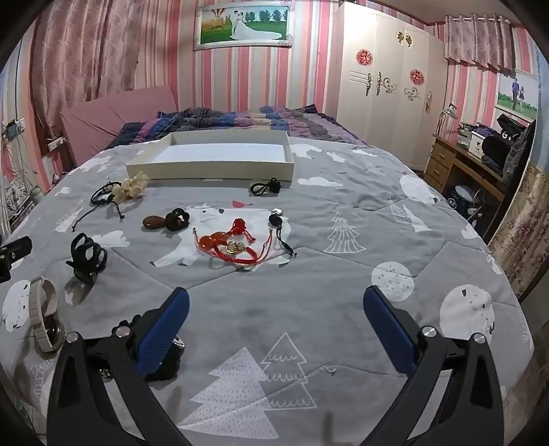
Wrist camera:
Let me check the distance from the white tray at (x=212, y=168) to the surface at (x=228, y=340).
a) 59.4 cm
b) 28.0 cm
b)
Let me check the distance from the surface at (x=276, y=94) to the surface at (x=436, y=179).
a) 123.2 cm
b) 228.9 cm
b)
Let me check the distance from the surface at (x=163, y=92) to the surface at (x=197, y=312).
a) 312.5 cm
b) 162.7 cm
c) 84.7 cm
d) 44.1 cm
a)
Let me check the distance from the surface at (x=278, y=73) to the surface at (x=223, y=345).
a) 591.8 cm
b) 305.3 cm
b)
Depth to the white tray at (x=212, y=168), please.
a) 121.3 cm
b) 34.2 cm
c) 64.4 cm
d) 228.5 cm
b)
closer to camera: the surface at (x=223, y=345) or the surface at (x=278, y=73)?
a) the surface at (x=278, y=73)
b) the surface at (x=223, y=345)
b)
